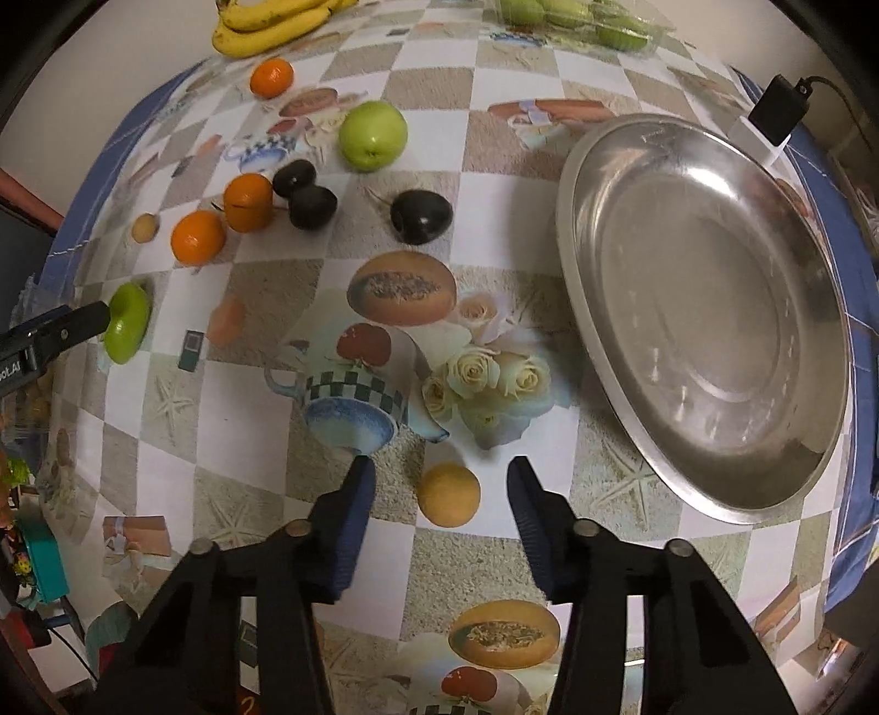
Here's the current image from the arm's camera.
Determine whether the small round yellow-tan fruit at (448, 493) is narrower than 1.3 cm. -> No.
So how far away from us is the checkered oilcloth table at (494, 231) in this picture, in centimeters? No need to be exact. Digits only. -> 16
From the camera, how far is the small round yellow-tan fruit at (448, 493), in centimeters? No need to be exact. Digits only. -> 12
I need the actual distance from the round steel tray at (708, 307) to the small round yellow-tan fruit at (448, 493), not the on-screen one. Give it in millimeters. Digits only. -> 169
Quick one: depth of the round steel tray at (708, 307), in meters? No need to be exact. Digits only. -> 0.14
